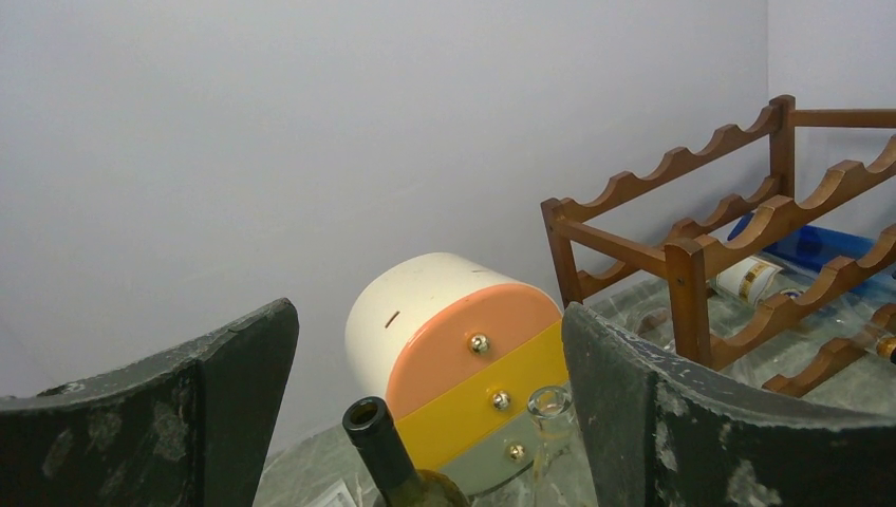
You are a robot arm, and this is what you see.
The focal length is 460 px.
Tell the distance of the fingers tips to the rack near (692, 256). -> Distance is 311 millimetres.
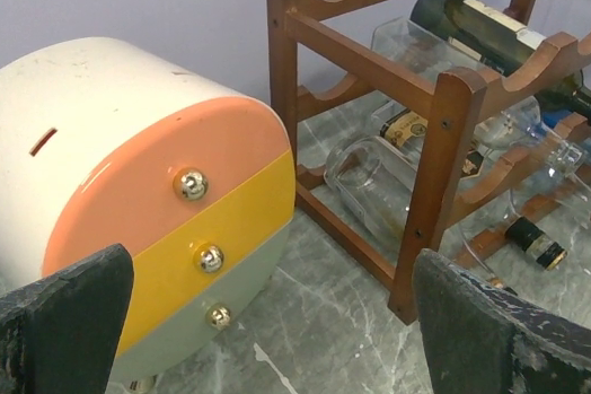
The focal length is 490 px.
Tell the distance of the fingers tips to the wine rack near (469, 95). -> Distance is 219 millimetres.
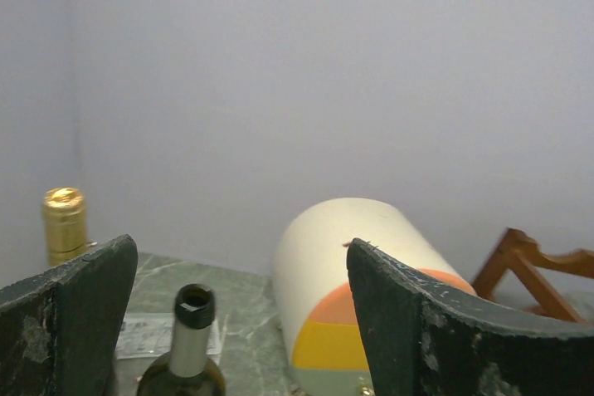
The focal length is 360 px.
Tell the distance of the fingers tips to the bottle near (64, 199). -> Distance is 168 millimetres.
